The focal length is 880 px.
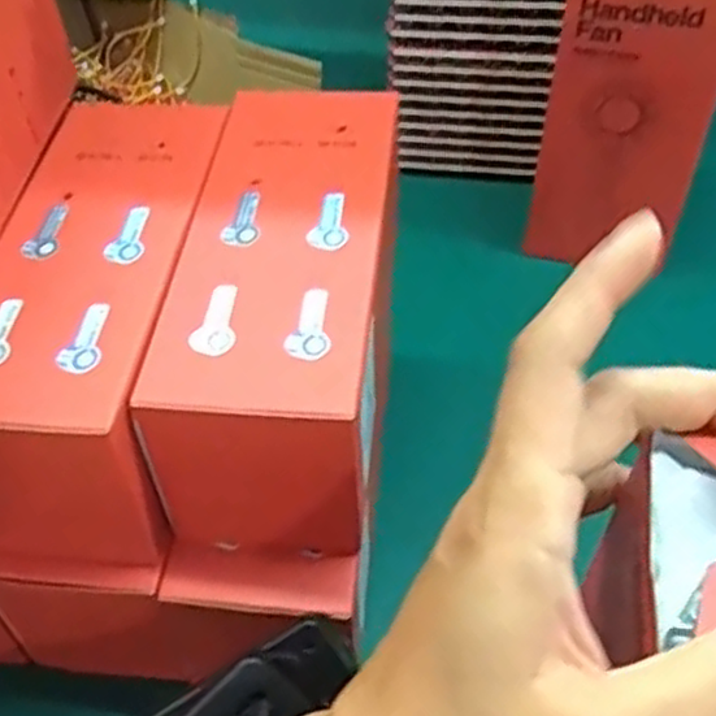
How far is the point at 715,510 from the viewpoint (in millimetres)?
227

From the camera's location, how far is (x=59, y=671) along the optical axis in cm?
39.1

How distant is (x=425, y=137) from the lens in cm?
59.8

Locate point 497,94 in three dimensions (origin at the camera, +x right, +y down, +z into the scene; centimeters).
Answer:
(8.9, -16.9, 57.7)

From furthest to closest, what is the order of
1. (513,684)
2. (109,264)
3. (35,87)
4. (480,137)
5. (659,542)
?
(480,137)
(35,87)
(109,264)
(659,542)
(513,684)

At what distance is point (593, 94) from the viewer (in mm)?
471

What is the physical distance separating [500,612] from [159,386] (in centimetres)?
14.0

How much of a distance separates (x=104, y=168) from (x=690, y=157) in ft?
1.010

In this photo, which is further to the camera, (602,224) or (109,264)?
(602,224)

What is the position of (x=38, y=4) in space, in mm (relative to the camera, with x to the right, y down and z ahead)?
(-132, -146, 359)

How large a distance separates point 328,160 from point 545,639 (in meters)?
0.220

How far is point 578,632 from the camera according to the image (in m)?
0.206

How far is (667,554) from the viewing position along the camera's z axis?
8.77 inches

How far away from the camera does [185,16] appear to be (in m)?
0.648

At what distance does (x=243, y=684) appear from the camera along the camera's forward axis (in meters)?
0.270

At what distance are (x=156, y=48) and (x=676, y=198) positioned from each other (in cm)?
40.2

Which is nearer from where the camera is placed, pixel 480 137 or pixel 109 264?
pixel 109 264

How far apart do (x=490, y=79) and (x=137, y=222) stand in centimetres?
31.2

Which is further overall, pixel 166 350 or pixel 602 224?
pixel 602 224

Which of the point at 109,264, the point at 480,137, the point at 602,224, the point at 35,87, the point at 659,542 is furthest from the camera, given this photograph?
the point at 480,137

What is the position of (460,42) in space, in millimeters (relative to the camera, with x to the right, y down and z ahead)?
(63, -195, 554)

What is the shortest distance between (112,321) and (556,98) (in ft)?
0.951

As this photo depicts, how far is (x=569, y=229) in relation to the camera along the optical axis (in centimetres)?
53.9
